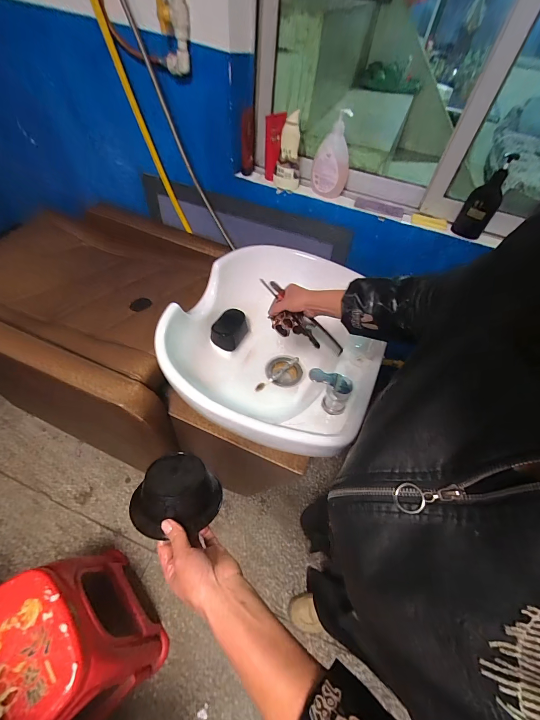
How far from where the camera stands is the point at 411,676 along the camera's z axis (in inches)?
7.26

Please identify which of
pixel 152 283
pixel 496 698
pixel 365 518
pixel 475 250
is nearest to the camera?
pixel 496 698

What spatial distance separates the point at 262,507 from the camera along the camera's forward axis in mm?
1214

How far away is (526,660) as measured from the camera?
149 mm

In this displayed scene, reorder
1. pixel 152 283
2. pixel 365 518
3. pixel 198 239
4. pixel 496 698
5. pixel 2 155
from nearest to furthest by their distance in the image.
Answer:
1. pixel 496 698
2. pixel 365 518
3. pixel 152 283
4. pixel 198 239
5. pixel 2 155

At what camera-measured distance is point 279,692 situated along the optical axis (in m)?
0.262

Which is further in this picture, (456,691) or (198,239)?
(198,239)

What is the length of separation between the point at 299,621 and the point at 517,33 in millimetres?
1589

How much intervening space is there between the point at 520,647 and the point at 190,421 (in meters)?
0.751

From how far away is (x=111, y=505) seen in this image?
3.888 feet

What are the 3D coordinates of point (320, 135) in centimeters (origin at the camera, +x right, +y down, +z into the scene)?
(14.9, -65.4, 91.4)

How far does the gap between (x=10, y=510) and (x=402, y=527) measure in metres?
1.465

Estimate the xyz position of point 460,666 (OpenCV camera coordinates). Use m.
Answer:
(0.099, 0.160, 0.163)

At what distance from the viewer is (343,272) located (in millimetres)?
969

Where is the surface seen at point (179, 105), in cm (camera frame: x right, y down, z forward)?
(-26.4, -74.5, 91.5)

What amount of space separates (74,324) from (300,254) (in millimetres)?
682

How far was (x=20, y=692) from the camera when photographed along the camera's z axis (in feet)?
1.898

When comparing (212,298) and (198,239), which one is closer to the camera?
(212,298)

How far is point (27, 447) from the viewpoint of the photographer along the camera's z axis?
129.5 cm

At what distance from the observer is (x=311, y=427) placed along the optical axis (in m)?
0.641

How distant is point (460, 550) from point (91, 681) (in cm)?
84.2

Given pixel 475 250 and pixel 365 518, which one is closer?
pixel 365 518

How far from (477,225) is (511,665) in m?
0.956
